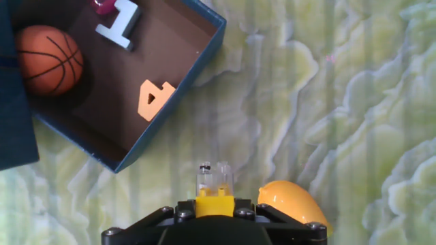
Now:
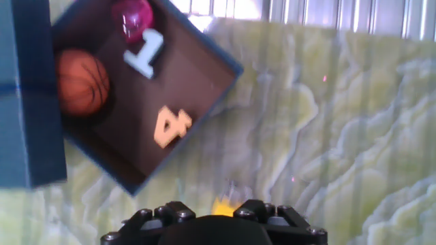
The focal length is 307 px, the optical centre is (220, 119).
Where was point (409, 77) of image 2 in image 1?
[416, 21]
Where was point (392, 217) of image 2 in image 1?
[414, 175]
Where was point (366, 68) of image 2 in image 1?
[366, 16]
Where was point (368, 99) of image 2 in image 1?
[372, 49]
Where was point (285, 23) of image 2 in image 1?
out of view
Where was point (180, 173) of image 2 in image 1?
[172, 151]
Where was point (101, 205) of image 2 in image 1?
[91, 194]
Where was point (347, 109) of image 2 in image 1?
[349, 63]
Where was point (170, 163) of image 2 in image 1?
[161, 141]
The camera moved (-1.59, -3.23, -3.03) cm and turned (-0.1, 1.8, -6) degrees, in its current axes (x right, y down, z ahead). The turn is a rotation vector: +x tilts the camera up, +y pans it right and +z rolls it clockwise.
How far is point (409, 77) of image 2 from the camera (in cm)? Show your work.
In image 1: (416, 21)
Lens distortion: small
Without the rotation = (416, 21) rotated by (0.1, -1.8, 6) degrees = (412, 42)
Shift in y = 42 - 77 = -35 px
Pixels from centre = 42 - 119 = -77 px
Depth = (focal length · move down - pixels from centre · move ahead) / shift = (307 · (-3.23) - (-77) · (-3.03)) / (-35) = (-991.61 - 233.31) / (-35) = -1224.92 / (-35) = 35.0 cm
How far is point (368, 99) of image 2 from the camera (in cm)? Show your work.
In image 1: (372, 49)
Lens distortion: small
Without the rotation = (372, 49) rotated by (0.1, -1.8, 6) degrees = (367, 65)
Shift in y = 65 - 99 = -34 px
Pixels from centre = 65 - 119 = -54 px
Depth = (focal length · move down - pixels from centre · move ahead) / shift = (307 · (-3.23) - (-54) · (-3.03)) / (-34) = (-991.61 - 163.62) / (-34) = -1155.23 / (-34) = 34.0 cm
